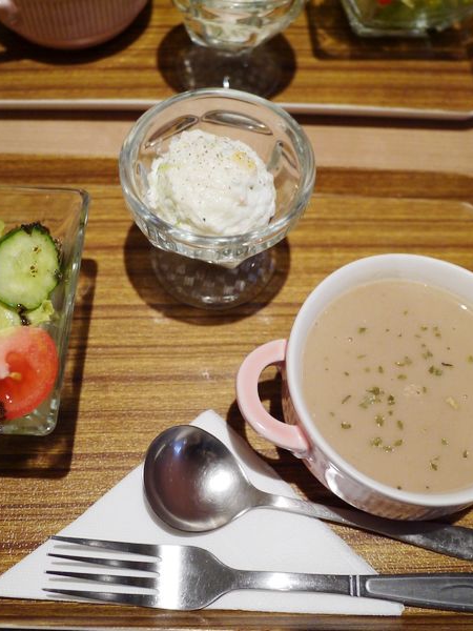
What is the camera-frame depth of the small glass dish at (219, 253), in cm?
31.5
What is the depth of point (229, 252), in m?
0.279
